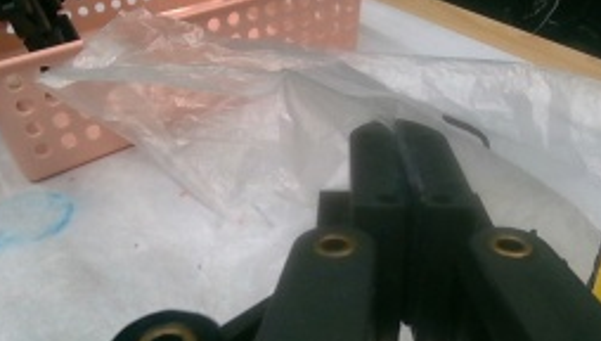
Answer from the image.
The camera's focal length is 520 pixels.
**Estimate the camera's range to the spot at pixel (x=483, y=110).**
About 34.1 centimetres

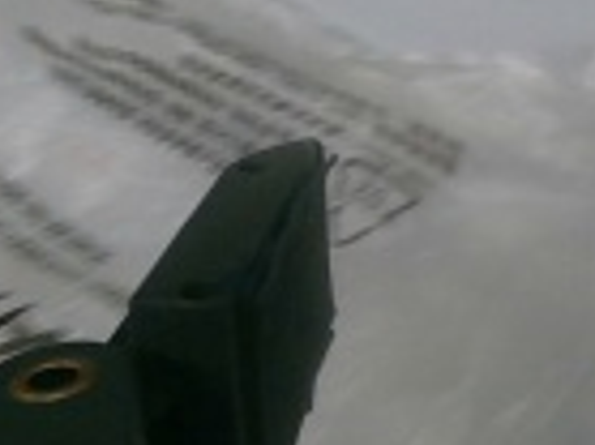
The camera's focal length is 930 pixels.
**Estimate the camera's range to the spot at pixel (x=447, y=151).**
About 15.8 centimetres

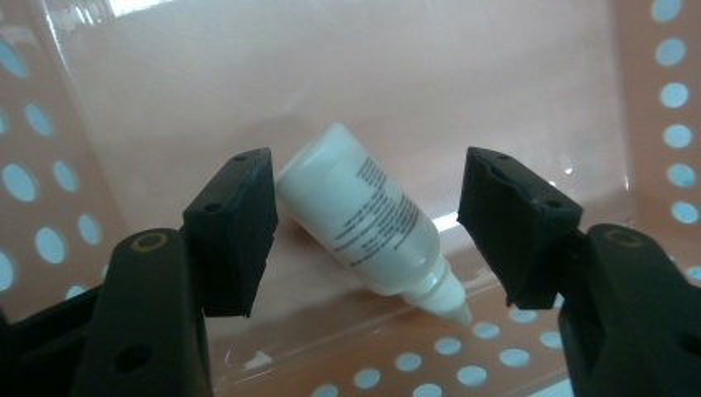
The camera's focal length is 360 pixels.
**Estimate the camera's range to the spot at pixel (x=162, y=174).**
About 11.9 centimetres

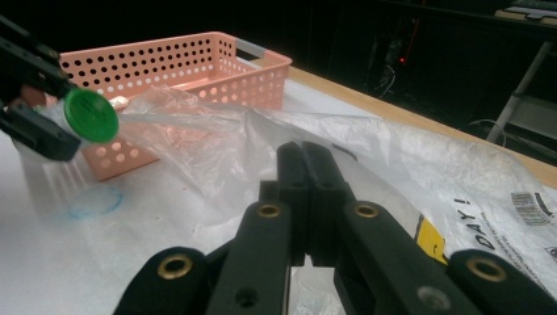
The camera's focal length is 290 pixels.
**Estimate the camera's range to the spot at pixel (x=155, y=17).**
About 96.9 centimetres

